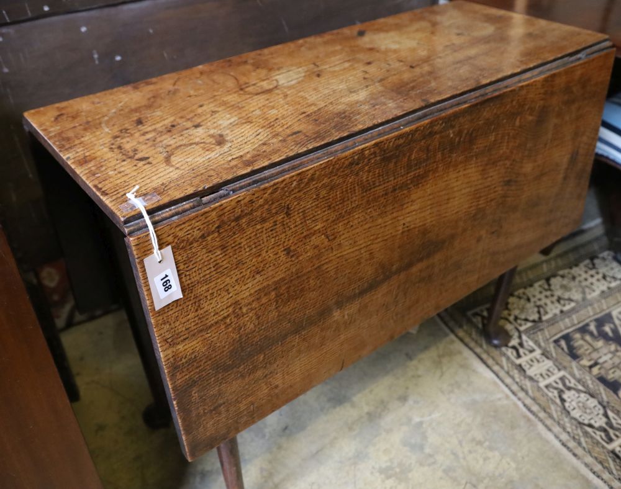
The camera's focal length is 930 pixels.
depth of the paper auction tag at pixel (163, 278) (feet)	3.8
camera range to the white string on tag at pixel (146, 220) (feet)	3.7
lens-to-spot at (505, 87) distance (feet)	4.6
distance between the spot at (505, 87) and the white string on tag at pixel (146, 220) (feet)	2.0
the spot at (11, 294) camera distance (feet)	3.7
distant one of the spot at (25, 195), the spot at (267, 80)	spot at (25, 195)
